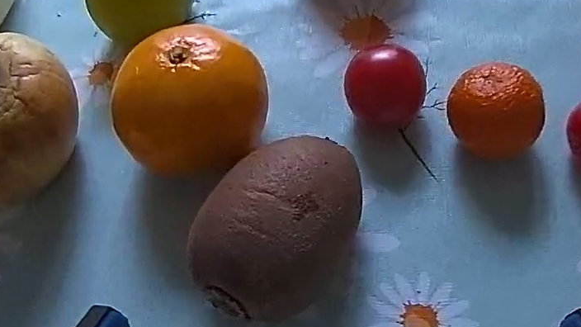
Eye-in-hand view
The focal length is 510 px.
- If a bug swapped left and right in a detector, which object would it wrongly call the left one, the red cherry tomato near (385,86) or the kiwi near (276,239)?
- the red cherry tomato
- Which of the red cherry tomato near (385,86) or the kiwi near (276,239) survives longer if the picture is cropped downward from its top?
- the kiwi
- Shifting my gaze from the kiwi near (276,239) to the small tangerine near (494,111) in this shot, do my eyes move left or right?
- right
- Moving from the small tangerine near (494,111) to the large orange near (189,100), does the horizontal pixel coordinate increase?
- no
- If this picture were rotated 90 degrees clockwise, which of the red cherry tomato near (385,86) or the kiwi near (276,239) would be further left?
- the kiwi
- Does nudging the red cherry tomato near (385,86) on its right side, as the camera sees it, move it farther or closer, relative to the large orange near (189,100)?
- closer
